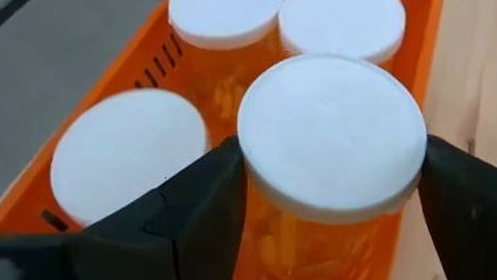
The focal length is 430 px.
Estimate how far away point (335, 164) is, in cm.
9.4
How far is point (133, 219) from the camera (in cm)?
6.5
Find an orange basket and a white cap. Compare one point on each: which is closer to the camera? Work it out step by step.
Orange basket: at (25, 212), depth ≈ 13.0 cm
White cap: at (331, 123), depth ≈ 10.1 cm
Compare the depths: 10.1 < 13.0
Closer to the camera: white cap
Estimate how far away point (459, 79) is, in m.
0.22
